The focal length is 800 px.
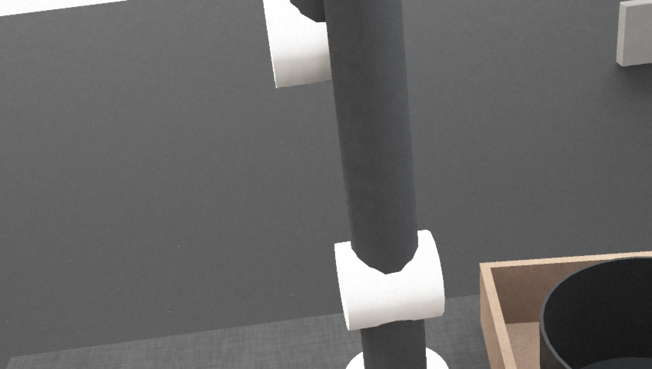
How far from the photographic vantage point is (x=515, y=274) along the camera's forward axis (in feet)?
2.661

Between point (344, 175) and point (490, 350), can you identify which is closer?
point (344, 175)

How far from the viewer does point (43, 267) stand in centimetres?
223.1

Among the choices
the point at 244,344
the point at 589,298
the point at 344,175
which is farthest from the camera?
the point at 244,344

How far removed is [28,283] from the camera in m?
2.164

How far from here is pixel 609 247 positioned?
2022 mm

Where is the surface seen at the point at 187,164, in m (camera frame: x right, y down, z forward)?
(-0.471, -0.069, 2.732)

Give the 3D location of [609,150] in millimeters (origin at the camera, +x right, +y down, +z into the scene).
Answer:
(878, -106, 2493)

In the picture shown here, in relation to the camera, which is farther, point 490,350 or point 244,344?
point 244,344

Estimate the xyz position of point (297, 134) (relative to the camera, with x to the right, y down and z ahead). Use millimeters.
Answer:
(-102, -179, 2858)

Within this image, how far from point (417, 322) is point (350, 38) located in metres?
0.260

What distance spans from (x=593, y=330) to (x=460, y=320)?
0.152 meters

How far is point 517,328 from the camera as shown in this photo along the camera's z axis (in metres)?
0.831

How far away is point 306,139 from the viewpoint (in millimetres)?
2808

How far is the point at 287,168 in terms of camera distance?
2.618m

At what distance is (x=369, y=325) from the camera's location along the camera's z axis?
0.681 m

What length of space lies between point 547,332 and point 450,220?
1.536 m

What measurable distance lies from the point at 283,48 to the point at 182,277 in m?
1.585

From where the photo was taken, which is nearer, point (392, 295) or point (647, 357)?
point (392, 295)

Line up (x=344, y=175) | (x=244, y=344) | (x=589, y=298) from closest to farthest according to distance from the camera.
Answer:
(x=344, y=175) < (x=589, y=298) < (x=244, y=344)

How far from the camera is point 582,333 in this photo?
0.746 m

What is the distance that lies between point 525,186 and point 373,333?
1.743 metres

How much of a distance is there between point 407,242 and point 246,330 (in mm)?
296
